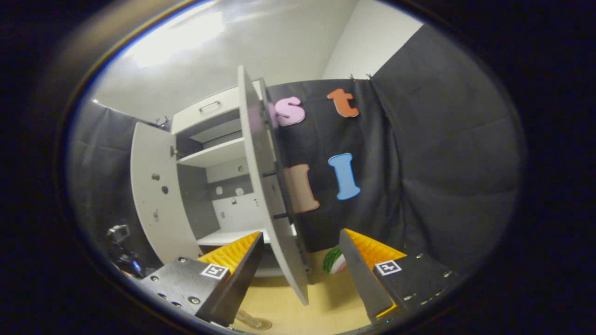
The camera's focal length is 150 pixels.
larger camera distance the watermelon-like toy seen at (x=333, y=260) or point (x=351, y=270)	The watermelon-like toy seen at (x=333, y=260).
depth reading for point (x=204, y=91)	1670 mm.
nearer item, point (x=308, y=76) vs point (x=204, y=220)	Point (x=204, y=220).
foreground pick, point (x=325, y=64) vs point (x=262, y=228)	Point (x=262, y=228).
